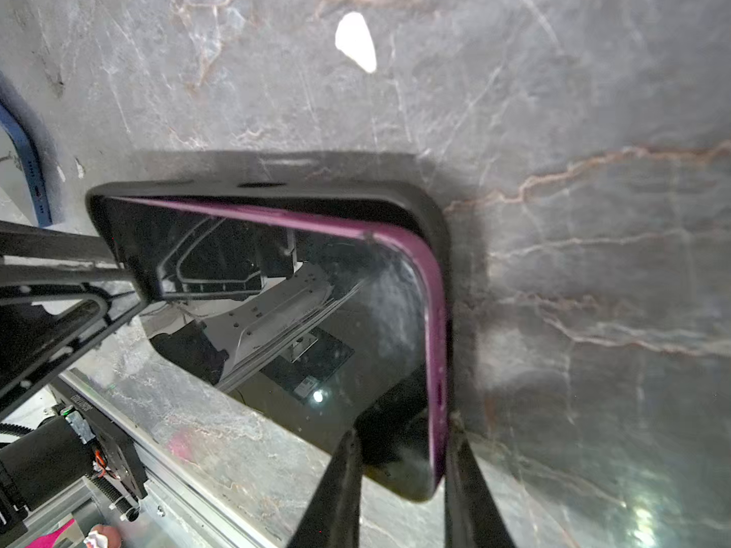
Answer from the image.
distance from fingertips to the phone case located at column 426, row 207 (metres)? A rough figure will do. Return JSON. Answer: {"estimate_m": 0.06}
